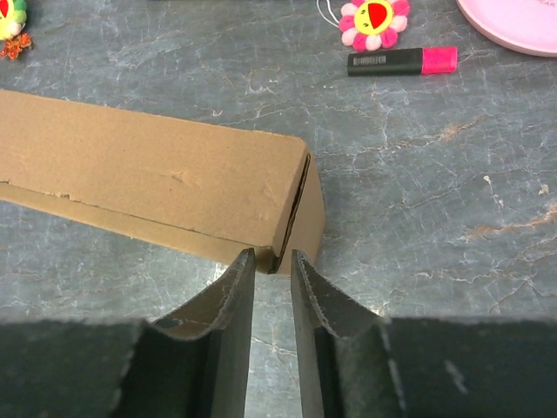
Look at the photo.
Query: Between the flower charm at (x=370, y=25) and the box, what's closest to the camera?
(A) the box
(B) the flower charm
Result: A
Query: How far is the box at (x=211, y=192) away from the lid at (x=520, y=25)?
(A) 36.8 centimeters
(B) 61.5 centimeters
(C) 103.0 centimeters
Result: A
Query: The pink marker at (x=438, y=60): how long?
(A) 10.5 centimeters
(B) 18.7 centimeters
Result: A
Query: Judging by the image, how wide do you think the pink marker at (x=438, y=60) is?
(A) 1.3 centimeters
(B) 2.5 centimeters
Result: B
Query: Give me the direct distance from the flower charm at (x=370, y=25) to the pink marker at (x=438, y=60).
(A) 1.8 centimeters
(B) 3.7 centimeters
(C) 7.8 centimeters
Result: C
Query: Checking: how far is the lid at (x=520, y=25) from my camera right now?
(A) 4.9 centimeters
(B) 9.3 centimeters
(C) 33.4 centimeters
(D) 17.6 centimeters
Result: C
